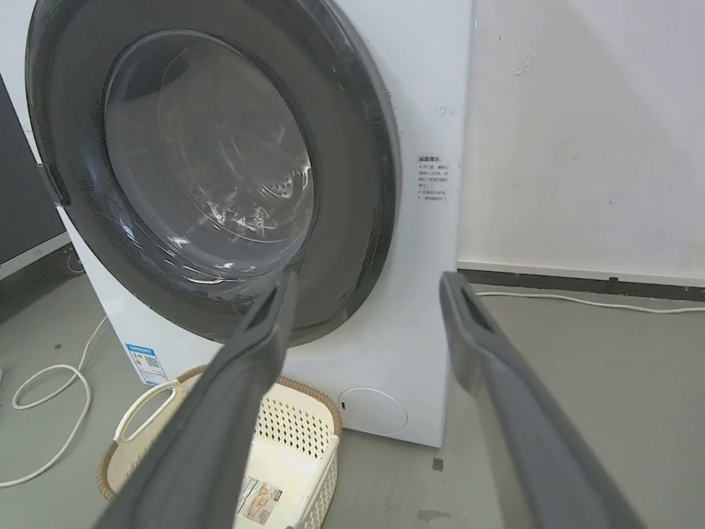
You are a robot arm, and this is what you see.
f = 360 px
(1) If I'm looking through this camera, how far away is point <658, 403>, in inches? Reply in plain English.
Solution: The camera is separated from point <658, 403> by 25.2in.
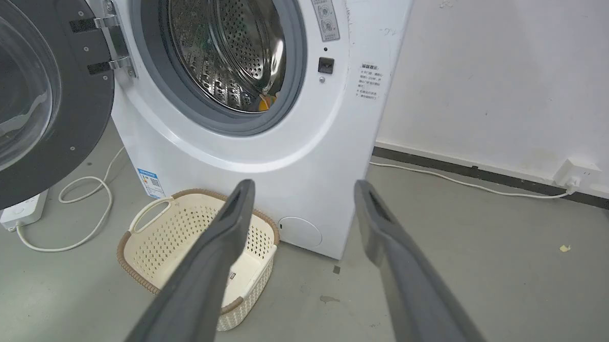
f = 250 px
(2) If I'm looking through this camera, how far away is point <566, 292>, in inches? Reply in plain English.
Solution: The camera is separated from point <566, 292> by 24.3in.
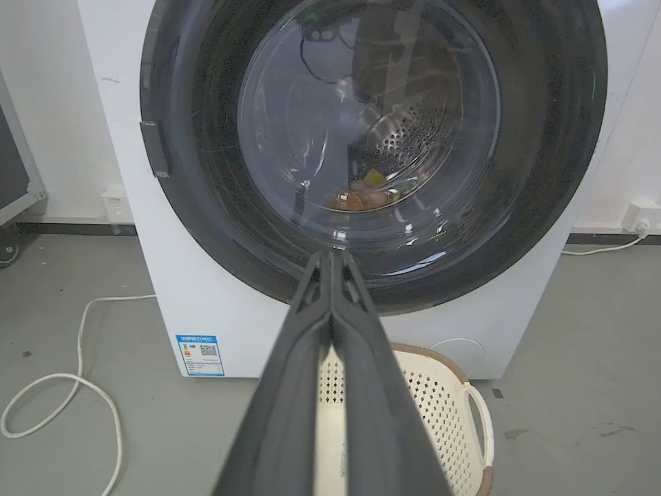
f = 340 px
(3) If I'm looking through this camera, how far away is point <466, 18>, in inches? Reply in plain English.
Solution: The camera is separated from point <466, 18> by 12.6in.
